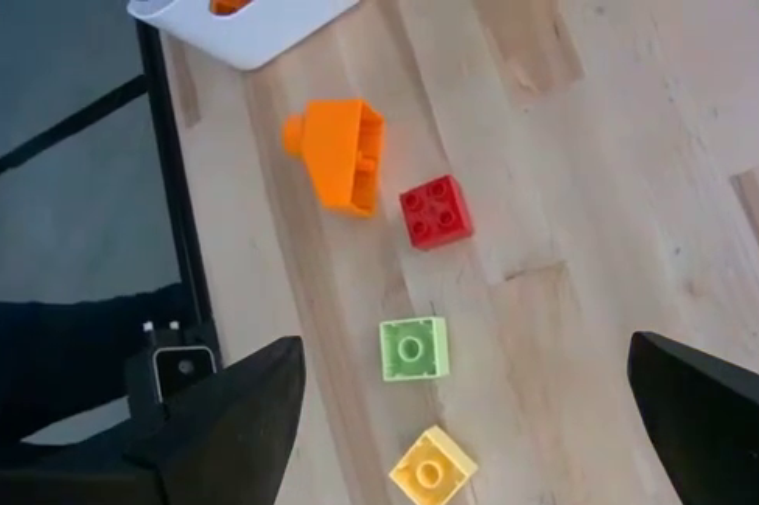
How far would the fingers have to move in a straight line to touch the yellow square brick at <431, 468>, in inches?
6.8 in.
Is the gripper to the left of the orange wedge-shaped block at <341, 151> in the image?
No.
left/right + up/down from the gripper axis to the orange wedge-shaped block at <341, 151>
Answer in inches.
2.4 in to the left, 0.8 in up.
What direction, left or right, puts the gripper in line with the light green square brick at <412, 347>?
Left.
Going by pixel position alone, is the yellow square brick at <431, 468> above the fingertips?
No.
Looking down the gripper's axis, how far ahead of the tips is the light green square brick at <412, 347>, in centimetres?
14.6 cm.
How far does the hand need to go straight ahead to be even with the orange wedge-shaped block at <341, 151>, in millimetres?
196 mm.
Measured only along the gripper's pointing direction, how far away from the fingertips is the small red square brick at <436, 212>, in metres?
0.176 m.
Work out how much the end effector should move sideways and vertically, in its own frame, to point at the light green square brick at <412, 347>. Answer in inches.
0.8 in to the left, 3.0 in down.
